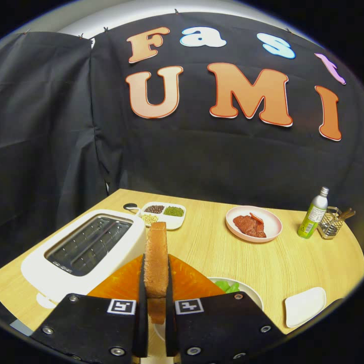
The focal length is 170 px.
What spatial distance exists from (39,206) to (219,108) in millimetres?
1034

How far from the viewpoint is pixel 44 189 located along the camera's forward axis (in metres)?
0.632

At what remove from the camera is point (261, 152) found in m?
0.675

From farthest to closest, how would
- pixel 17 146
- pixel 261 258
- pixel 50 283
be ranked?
pixel 17 146 > pixel 261 258 > pixel 50 283

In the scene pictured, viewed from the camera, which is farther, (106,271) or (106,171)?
(106,171)

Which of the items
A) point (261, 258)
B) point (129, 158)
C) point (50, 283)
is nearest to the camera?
point (50, 283)

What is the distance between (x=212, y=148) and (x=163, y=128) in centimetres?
27.4

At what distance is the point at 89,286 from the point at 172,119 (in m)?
0.801

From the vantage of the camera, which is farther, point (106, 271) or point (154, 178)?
point (154, 178)

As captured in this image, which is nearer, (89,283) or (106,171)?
(89,283)

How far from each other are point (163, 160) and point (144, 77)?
1.804 ft

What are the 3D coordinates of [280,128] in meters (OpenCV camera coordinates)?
(0.445, -0.271, 0.600)

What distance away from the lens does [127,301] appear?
0.059 metres

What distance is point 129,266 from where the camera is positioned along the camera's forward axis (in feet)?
0.358

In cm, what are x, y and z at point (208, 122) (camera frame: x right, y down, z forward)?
(12.8, -30.6, 70.8)

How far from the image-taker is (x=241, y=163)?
72.7 cm

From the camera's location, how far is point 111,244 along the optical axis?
0.201 metres

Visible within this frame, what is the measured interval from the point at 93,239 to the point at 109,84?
1023 millimetres

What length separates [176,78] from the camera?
661mm

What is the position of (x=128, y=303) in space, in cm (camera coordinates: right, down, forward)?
(-2.4, 6.9, 5.7)

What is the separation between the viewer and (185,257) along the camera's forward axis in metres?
0.382

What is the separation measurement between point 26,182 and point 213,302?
0.881 m

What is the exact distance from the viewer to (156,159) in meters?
0.881
